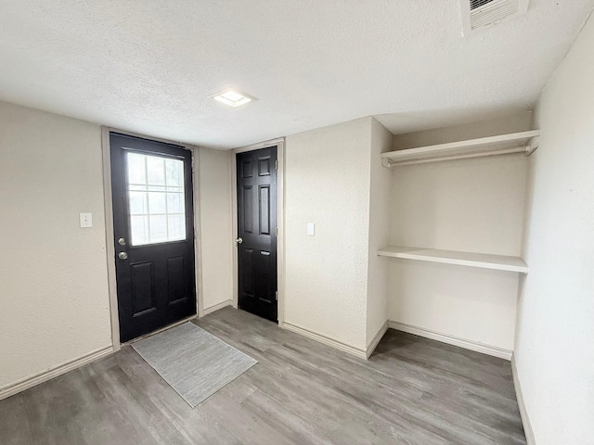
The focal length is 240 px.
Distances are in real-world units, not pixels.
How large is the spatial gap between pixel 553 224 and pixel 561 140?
446 mm

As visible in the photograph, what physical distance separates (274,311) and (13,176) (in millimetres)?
2578

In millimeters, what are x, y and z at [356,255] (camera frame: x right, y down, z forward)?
(552, 304, 2244)

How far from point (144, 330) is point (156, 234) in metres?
1.04

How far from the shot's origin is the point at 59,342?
2045mm

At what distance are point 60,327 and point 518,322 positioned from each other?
3.84 m

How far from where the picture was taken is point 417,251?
2.36m

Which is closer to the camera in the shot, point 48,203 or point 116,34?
point 116,34

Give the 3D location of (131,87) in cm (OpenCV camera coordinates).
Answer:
(-105, -85, 154)

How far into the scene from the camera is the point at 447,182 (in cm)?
241

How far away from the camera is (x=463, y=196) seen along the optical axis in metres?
2.34

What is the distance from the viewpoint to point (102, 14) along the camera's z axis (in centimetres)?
96

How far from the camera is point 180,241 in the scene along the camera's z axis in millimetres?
2891

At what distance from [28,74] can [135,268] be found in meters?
1.75

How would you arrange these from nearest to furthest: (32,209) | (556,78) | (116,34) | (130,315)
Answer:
(116,34) < (556,78) < (32,209) < (130,315)

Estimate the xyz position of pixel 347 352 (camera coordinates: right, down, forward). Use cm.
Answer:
(49, 125, 233)

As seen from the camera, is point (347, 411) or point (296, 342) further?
point (296, 342)

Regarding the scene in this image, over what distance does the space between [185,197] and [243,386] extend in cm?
209

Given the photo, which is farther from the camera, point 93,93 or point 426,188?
point 426,188

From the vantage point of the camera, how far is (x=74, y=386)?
1.91 metres

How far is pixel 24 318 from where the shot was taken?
1.88 meters

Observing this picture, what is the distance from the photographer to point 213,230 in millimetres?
3242

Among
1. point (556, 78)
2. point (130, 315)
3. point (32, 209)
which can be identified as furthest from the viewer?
point (130, 315)
